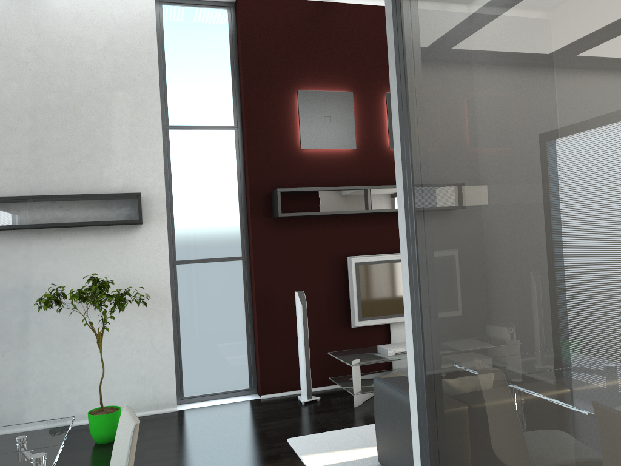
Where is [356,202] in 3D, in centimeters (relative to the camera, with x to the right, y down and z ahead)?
(51, -34, 603)

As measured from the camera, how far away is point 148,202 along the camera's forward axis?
5663 millimetres

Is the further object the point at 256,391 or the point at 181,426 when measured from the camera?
the point at 256,391

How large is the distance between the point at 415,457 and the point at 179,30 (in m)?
5.51

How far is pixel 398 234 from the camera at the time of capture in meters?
6.49

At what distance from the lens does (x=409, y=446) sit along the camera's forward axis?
3415 mm

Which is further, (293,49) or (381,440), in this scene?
(293,49)

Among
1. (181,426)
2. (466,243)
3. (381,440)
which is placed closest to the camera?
(466,243)

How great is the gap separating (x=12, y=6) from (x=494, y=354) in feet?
19.2

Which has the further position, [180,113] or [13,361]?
[180,113]

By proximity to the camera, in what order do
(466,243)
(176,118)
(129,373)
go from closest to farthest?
(466,243) < (129,373) < (176,118)

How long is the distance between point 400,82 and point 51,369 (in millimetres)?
4948

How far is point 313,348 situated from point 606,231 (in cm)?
532

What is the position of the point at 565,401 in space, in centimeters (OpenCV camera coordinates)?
(53, 35, 113)

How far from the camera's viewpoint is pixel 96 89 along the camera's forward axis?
5.55 metres

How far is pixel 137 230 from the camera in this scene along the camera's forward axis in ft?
18.4

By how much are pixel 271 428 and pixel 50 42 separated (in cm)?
439

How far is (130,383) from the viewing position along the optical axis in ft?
18.2

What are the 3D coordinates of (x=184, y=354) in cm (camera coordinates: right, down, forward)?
(-139, 133, 592)

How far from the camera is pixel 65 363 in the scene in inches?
212

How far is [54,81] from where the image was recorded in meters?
5.44

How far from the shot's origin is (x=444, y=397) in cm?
160

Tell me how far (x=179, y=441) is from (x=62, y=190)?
2.72m
